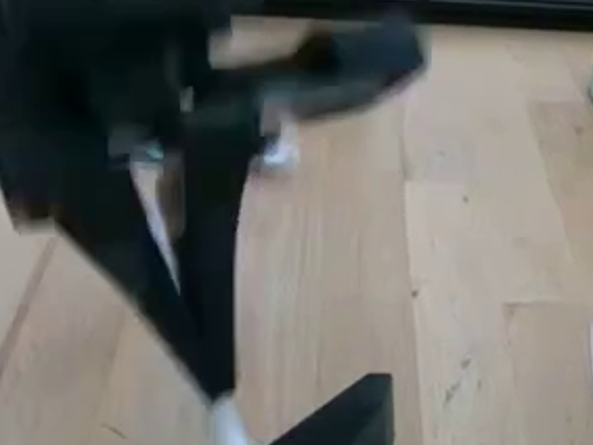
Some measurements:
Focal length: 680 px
Point (535, 349) is at a depth of 31.7 centimetres.
The depth at point (447, 315) is 33.7 centimetres.
The estimated depth of point (369, 234) from the camera is 38.5 centimetres.
The distance from the camera to point (84, 208) is 18.4 centimetres.
The distance of point (447, 315) from point (258, 227) is about 11.9 centimetres.
The z-distance from the camera to point (485, 57) is 52.5 centimetres.
The estimated depth of point (258, 227) from the camera is 39.2 centimetres.
